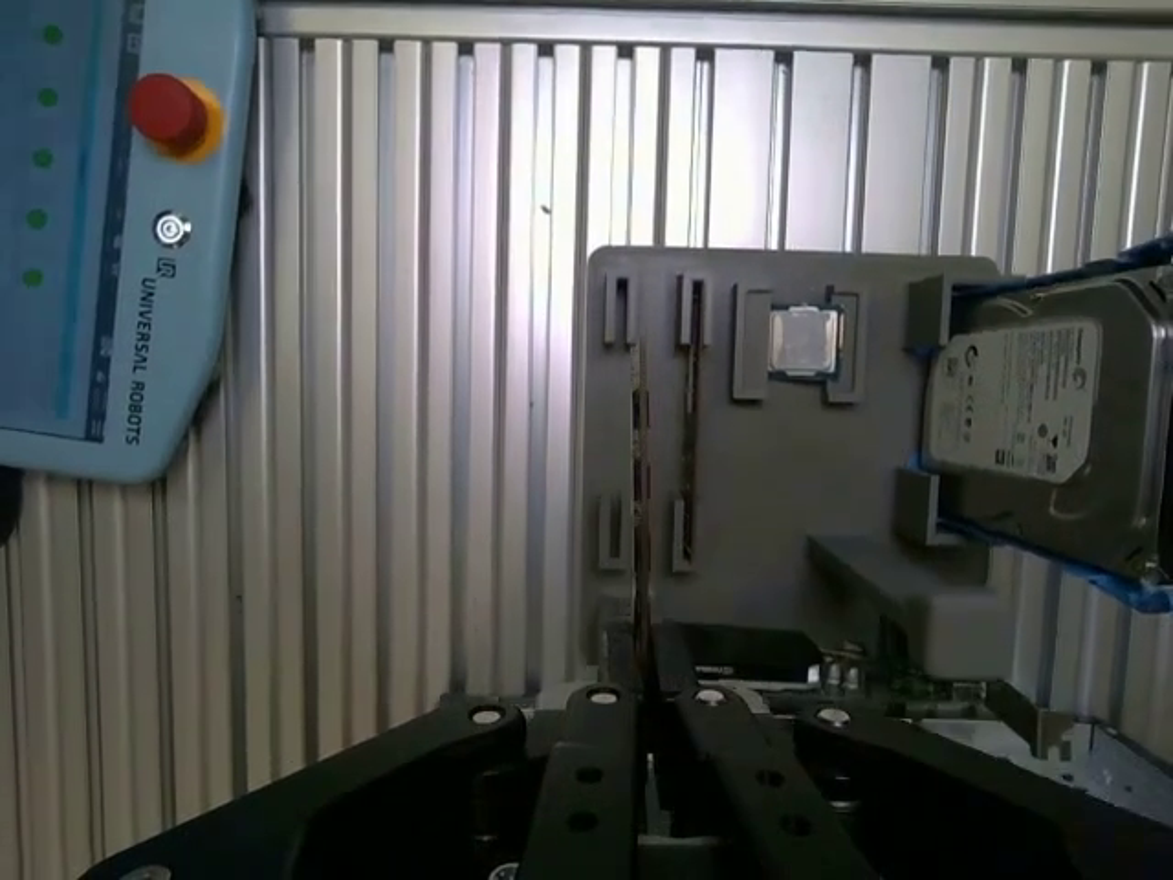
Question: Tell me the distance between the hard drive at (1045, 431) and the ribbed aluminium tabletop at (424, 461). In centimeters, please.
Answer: 27.7 centimetres

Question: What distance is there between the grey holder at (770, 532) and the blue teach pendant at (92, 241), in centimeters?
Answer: 35.6 centimetres

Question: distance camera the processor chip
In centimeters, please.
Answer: 35.3 centimetres

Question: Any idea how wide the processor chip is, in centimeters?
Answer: 3.3 centimetres

